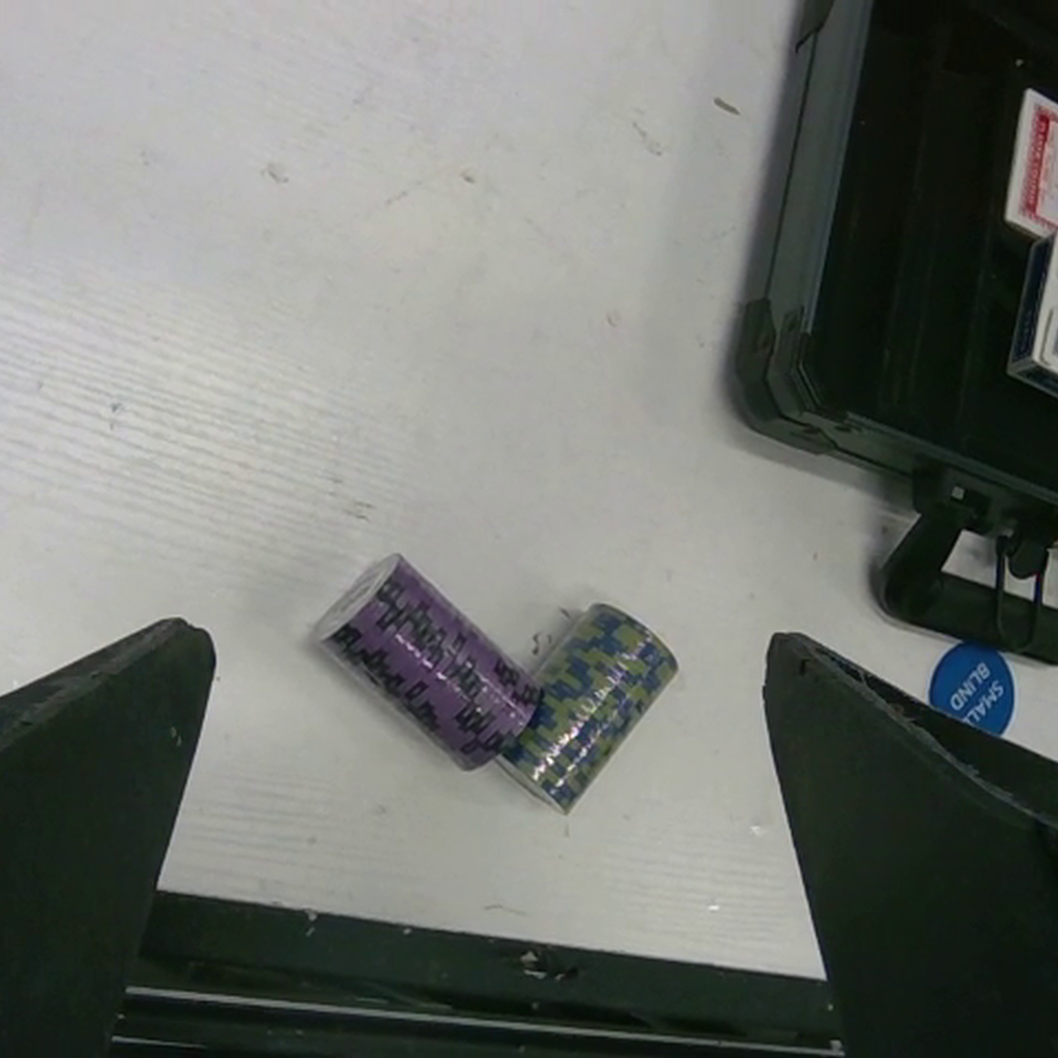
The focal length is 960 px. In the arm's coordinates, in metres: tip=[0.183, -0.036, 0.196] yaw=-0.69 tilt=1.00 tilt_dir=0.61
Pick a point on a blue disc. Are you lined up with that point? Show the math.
Blue disc: at (970, 684)
Going straight down, the gripper lands at: (290, 618)
Gap right in the image: about 0.307 m
Gap up in the image: about -0.032 m
Image right, in the arm's axes = (cos(yaw), sin(yaw)) = (cos(-0.69), sin(-0.69)) = (0.771, -0.637)
Image up, in the arm's axes = (-sin(yaw), cos(yaw)) = (0.637, 0.771)
Move = gap right * image right + gap up * image up = 0.307 * (0.771, -0.637) + (-0.032) * (0.637, 0.771) = (0.216, -0.220) m
Target = tip + move = (0.183, -0.036) + (0.216, -0.220) = (0.399, -0.256) m
Length of the move = sqrt(0.216^2 + (-0.220)^2) = 0.308 m
Lined up (within 0.02 m)? 0.308 >= 0.02, so no
